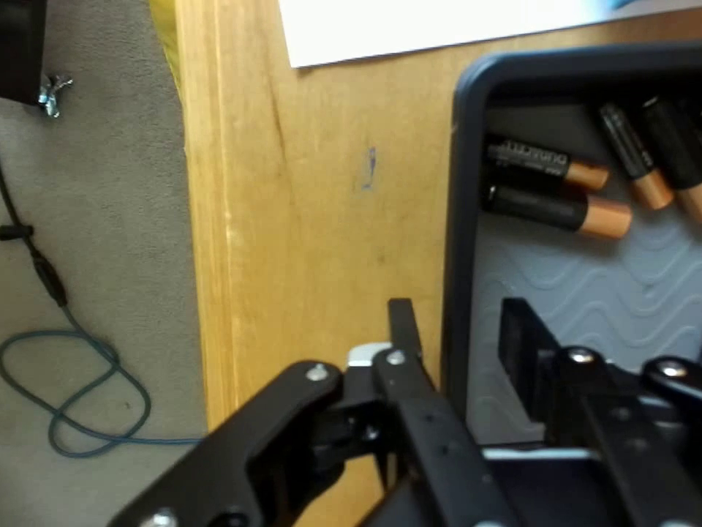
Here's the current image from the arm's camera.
Work out how far pixel (129, 249) is from the camera's viewpoint. Report lengths in metres.
Answer: 1.013 m
what is distance of the dark tray located at (464, 220) to the camera
Report lengths in metres.
Answer: 0.143 m
how far away is the white sheet located at (405, 29) from pixel (638, 61)
Report lengths in metres.
Answer: 0.069 m
What's farther from the viewpoint: the white sheet located at (405, 29) or pixel (287, 401)?
Answer: the white sheet located at (405, 29)
Can you tell how far pixel (537, 22) is from the camera, in metres?
Answer: 0.168 m
So how far away from us is pixel (115, 474) in this picture, in metres?
Answer: 1.207 m
Check whether the distance from the camera to pixel (374, 135) exceeds 0.1 m.
Answer: yes
I want to know how far pixel (531, 147) is from the dark tray located at (464, 220). Report lengths in metres.
Answer: 0.050 m
